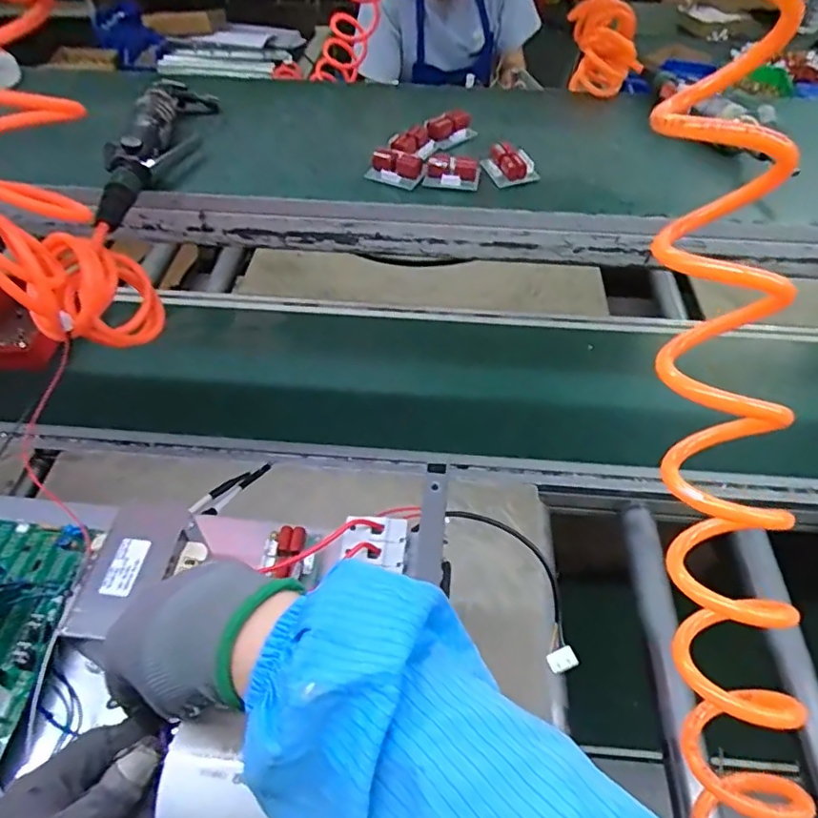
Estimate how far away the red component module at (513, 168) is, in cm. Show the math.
Edge pixels: (480, 164), (534, 164)
Physical size across the line of sight ≈ 5.6 cm
Apparent size = 534 - 480 = 54 px
Focal length ≈ 590 px
Distance from the camera = focal length × physical size / apparent size = 590 × 5.6 / 54 = 61.2 cm
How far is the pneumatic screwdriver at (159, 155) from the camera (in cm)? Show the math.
Edge pixels: (189, 88), (95, 224)
Physical size across the line of sight ≈ 17.4 cm
Apparent size = √((189 - 95)² + (224 - 88)²) = 165 px
Distance from the camera = focal length × physical size / apparent size = 590 × 17.4 / 165 = 62.2 cm
